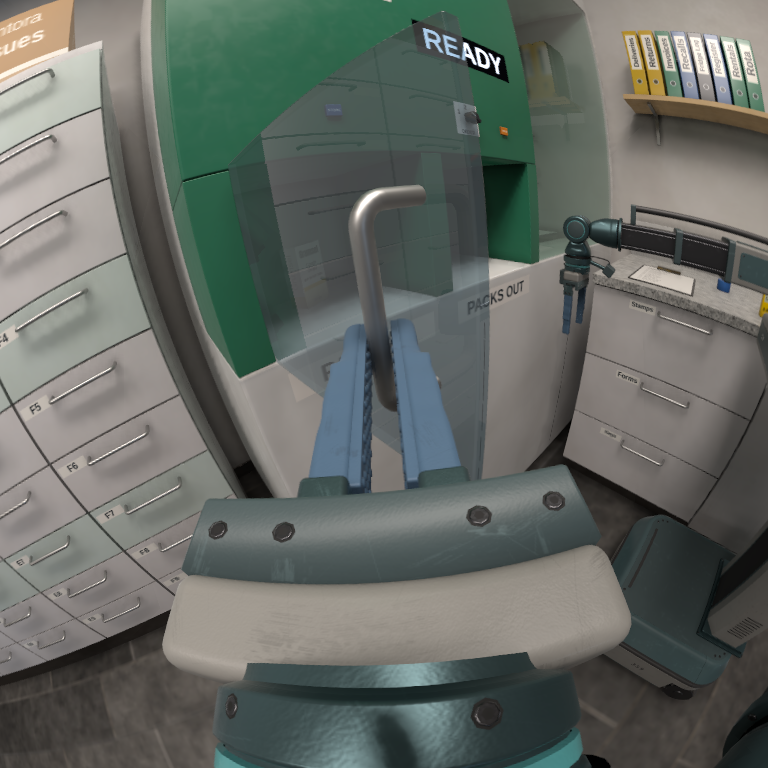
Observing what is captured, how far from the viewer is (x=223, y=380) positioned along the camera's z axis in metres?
0.752

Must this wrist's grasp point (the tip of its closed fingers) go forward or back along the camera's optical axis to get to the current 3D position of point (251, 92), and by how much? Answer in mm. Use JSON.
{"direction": "forward", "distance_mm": 112}

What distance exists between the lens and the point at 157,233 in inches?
38.55

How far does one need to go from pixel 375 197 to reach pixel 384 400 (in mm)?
92

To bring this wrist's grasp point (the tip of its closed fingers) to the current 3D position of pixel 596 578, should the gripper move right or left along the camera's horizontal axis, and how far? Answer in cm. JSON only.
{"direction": "right", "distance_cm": 3.6}

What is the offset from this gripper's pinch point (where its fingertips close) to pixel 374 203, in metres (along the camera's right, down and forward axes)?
(-0.002, -0.046, -0.051)

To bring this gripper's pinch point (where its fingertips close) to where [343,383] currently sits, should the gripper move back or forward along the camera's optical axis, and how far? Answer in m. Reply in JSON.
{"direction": "back", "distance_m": 0.050}

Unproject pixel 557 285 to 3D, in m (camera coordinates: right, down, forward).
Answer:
(0.546, -0.310, 0.914)

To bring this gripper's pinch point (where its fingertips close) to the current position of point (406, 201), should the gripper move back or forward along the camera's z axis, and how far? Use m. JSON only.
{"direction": "back", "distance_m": 0.042}

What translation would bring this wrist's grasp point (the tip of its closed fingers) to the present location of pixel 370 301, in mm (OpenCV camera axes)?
(-4, -10, -33)

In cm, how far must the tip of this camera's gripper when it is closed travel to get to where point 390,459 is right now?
55.1

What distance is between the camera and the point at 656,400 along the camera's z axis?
830 mm

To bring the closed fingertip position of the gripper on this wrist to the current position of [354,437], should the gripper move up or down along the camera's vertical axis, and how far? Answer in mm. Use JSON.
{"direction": "down", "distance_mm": 39}

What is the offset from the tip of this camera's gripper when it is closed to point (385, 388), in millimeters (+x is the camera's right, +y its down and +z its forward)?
(2, 26, -11)

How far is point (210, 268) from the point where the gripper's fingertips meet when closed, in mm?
302

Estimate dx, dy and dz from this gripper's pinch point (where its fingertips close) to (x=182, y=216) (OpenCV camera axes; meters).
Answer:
(-0.284, -0.213, 0.201)

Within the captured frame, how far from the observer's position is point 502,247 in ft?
2.699

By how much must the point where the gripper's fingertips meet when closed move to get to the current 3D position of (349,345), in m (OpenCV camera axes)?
(-0.013, 0.007, -0.023)
